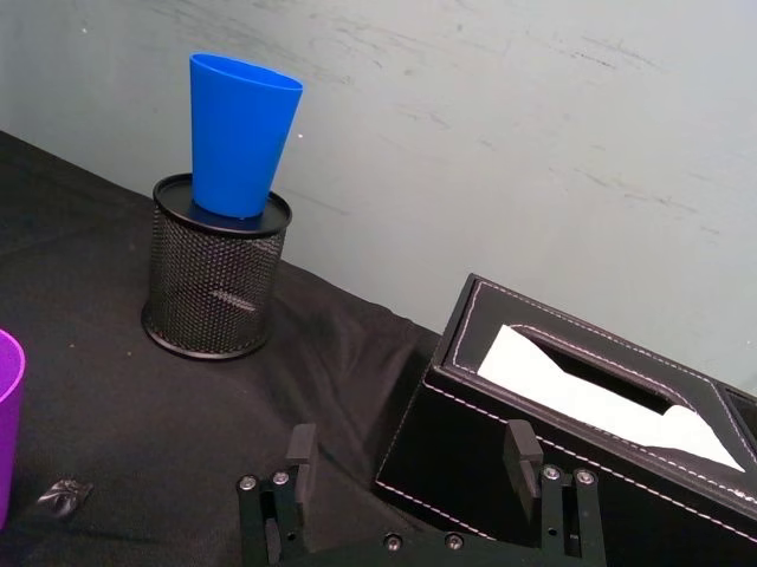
1. The blue cup near (245,103) — real length, in millimeters? Reply in plain English.
Measured along its longest side, the blue cup near (245,103) is about 95 millimetres.
2. Does the blue cup near (245,103) measure wider than 100 millimetres across?
no
3. Range to the blue cup near (245,103), in millimeters? Reply in plain English.
The depth of the blue cup near (245,103) is 242 millimetres.
